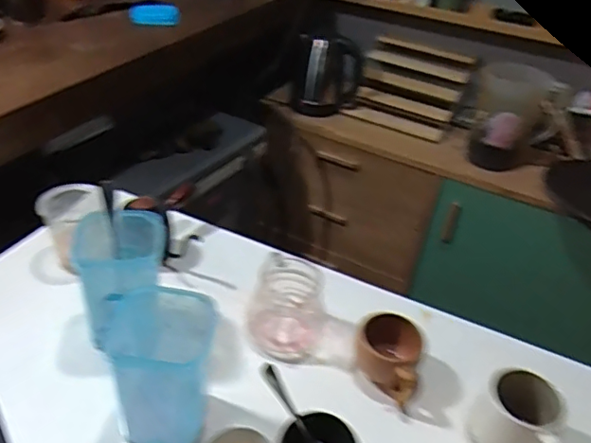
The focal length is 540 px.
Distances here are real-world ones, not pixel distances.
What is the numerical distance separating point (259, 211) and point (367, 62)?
0.552 meters

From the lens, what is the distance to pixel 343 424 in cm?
56.2

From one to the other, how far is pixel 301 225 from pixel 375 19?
25.19 inches

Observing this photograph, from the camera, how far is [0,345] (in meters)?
0.674

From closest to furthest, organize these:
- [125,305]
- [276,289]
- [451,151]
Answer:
[125,305] → [276,289] → [451,151]

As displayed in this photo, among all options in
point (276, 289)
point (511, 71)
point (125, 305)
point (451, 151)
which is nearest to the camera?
point (125, 305)

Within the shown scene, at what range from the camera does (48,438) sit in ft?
1.914

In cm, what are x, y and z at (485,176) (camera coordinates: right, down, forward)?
(48.2, -11.5, 141.2)

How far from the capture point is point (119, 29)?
1.093 m

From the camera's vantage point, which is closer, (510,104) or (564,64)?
(510,104)

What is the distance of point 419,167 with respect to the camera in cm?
148.8

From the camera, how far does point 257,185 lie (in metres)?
1.432

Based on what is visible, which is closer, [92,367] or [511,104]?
[92,367]

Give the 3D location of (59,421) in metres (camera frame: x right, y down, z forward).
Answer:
(-0.265, 0.225, 0.597)

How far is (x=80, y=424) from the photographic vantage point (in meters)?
0.591

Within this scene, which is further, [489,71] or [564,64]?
[564,64]

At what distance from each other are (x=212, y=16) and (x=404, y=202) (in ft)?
2.389

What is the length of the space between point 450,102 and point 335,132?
328 mm

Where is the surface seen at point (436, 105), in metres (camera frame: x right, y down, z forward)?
(0.396, -0.328, 1.557)

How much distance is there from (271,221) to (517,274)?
667 mm

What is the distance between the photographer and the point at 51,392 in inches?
24.72

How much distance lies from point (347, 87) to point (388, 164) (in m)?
0.254

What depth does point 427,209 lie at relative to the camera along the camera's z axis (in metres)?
1.553
